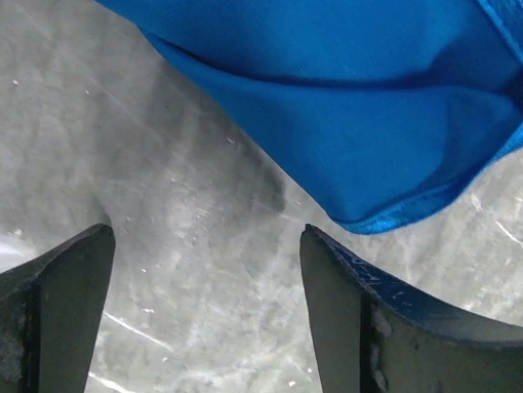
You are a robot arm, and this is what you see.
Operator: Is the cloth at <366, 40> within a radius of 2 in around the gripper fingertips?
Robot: no
